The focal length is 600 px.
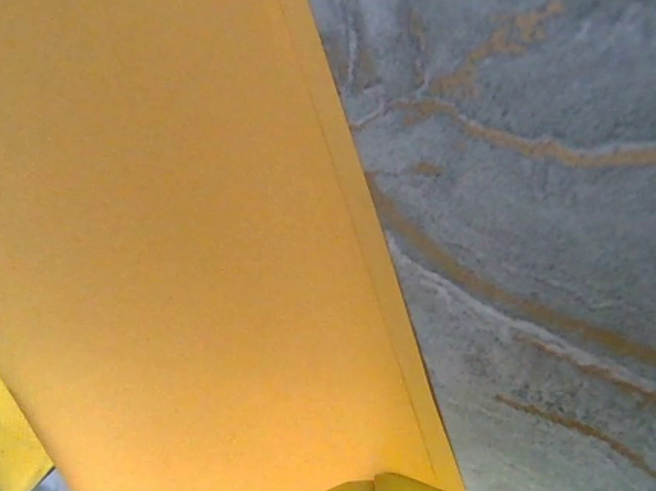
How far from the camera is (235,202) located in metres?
0.083

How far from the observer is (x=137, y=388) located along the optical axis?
0.366 ft

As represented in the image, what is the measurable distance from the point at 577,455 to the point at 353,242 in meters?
0.035

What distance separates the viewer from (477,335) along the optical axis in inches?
2.55

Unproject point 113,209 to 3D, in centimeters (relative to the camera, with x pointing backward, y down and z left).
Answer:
(-9.6, -0.6, 3.4)

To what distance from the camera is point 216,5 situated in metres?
0.073

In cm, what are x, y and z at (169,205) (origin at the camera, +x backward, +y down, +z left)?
(-9.0, -0.6, 2.3)

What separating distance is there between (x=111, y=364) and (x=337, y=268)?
5.8cm

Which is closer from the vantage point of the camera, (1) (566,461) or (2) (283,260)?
(1) (566,461)

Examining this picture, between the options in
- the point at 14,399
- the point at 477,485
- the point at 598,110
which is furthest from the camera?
the point at 14,399

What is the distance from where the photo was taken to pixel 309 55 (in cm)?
6.9

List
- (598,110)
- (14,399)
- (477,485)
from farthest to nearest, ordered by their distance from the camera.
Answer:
1. (14,399)
2. (477,485)
3. (598,110)

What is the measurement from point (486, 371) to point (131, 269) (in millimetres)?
61

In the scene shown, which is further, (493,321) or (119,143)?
(119,143)

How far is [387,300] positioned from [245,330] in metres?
0.027

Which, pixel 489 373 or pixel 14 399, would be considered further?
pixel 14 399

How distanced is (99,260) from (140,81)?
3.4 cm

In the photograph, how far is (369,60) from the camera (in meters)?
0.063

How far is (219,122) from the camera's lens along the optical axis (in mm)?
79

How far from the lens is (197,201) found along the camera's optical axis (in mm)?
87

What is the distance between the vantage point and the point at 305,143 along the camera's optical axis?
0.073m

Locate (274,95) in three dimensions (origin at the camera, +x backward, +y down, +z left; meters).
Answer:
(-0.073, -0.018, 0.006)
